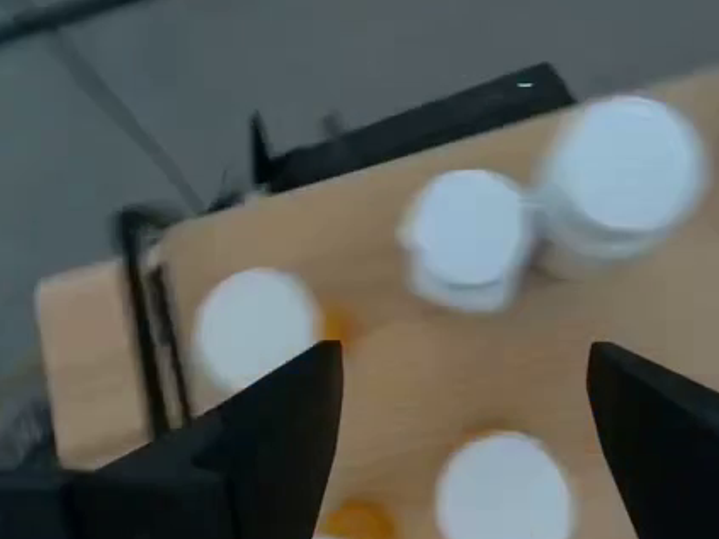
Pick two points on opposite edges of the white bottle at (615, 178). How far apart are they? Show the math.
True size ≈ 5.4 cm
Edges: (540, 210), (701, 143)
Size in the image = √((701 - 540)² + (210 - 143)²) = 174 px
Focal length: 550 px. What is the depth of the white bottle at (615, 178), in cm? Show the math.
Depth = focal length · true size / size in the image = 550 · 5.4 / 174 = 17.1 cm
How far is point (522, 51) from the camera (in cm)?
129.5
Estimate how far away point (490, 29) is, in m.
1.313
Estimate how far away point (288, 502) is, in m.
0.074
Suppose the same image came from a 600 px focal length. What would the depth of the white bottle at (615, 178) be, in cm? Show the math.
Depth = focal length · true size / size in the image = 600 · 5.4 / 174 = 18.6 cm
